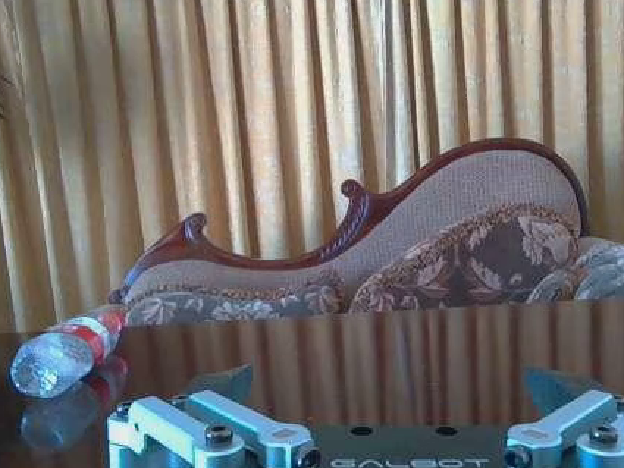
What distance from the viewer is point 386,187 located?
249.4 centimetres

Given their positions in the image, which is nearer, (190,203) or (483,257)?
(483,257)

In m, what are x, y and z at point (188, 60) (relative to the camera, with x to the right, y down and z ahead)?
(-0.529, -0.752, 2.554)

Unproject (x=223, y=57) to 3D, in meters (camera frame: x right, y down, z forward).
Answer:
(-0.374, -0.760, 2.529)

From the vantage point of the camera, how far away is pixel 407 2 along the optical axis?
2.427m

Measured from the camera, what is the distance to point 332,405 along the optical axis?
21.27 inches

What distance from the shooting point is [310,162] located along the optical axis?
2.539m

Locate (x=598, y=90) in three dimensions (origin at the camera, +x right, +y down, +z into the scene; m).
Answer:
(1.241, -0.626, 2.392)

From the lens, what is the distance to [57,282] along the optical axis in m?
2.714

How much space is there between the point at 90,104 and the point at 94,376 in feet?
7.196

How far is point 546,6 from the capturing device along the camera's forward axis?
2.385m

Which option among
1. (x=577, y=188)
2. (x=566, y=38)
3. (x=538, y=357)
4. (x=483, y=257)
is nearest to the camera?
(x=538, y=357)

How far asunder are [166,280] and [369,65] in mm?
1239

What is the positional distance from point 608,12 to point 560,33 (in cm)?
21.8

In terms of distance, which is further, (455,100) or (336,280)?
(455,100)

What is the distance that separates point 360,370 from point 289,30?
2.133m

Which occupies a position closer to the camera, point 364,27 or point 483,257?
point 483,257

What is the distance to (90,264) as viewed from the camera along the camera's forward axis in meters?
2.735

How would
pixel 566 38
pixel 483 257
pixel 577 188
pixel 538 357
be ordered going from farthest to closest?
pixel 566 38
pixel 577 188
pixel 483 257
pixel 538 357

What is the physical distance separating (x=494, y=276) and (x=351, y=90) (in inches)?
44.87

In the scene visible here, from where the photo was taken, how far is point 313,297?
182.1 centimetres

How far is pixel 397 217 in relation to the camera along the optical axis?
1982mm

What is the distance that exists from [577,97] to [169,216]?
187.8cm
